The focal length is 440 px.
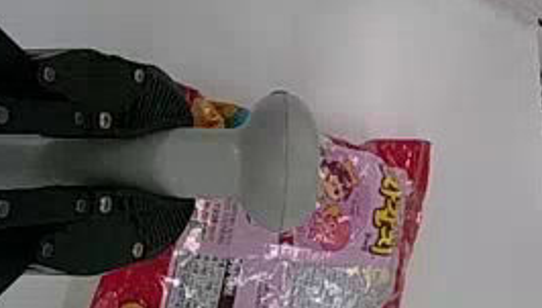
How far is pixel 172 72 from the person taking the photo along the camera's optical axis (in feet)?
1.127

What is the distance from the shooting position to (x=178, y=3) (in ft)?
1.171

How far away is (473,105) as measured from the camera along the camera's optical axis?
480 mm

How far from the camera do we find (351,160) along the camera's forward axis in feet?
1.040

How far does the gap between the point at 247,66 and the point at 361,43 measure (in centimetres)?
12.7

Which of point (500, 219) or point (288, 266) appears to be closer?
point (288, 266)

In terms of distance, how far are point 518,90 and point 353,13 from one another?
253 millimetres

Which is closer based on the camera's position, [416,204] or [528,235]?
[416,204]

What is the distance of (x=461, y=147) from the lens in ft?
1.502

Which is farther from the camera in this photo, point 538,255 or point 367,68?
point 538,255

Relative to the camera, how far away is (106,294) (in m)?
0.275

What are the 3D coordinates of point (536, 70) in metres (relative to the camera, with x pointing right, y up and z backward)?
(0.354, 0.112, -0.547)

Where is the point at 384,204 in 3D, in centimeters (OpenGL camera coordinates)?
(8.5, -3.8, -32.4)

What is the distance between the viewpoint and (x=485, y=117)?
0.485 m

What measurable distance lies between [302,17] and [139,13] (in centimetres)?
14.1

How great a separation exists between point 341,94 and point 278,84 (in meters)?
0.064

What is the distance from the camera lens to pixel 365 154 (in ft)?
1.069

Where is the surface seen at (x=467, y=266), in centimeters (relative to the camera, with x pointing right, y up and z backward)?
(20.1, -11.5, -42.9)

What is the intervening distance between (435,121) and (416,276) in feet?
0.532

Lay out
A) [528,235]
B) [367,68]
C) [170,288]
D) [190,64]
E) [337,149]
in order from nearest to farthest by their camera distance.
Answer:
[170,288] → [337,149] → [190,64] → [367,68] → [528,235]

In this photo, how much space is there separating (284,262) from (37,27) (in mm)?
223

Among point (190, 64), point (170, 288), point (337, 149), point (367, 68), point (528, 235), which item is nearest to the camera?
point (170, 288)

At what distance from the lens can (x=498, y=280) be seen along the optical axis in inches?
17.41
